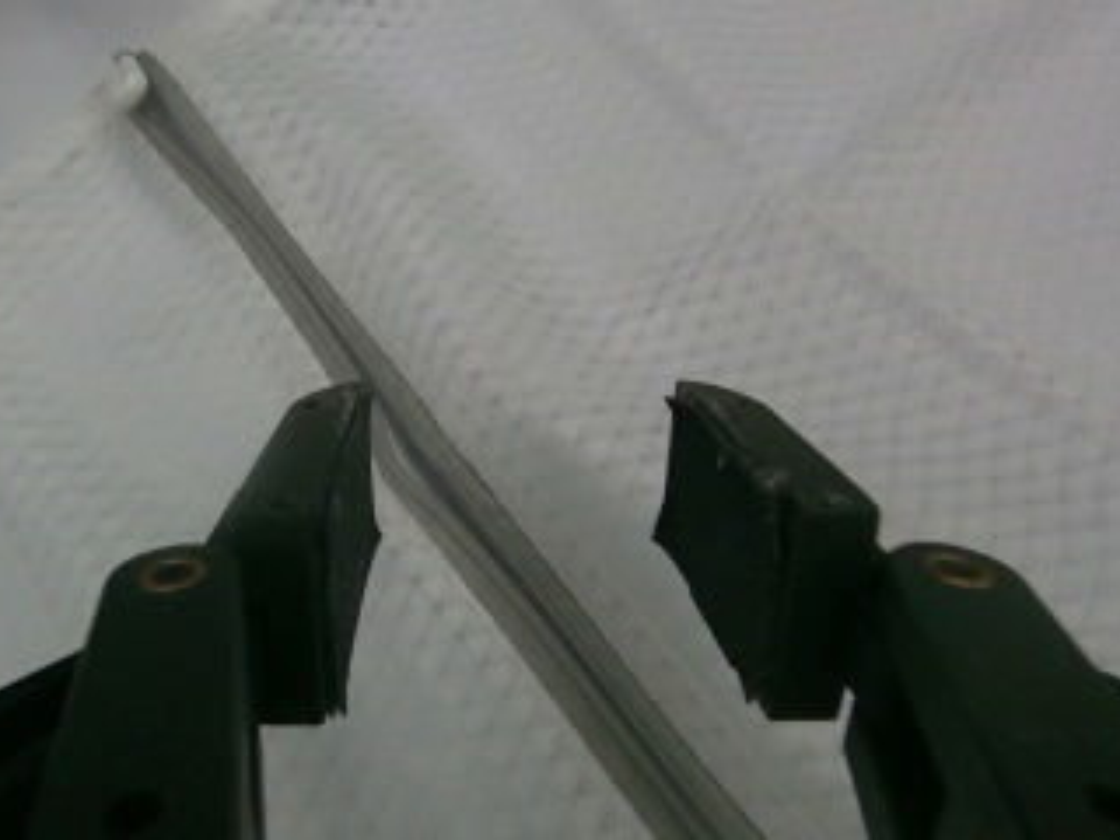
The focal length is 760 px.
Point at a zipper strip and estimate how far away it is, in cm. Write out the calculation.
Pixel: (439, 481)
Opposite edges: (391, 486), (449, 441)
Span in pixels = √((449 - 391)² + (486 - 441)²) = 73 px
Physical span ≈ 1.5 cm
Distance from the camera = focal length × physical span / span in pixels = 760 × 1.5 / 73 = 15.6 cm
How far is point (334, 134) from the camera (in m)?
0.191
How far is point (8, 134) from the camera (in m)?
0.209
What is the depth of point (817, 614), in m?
0.076
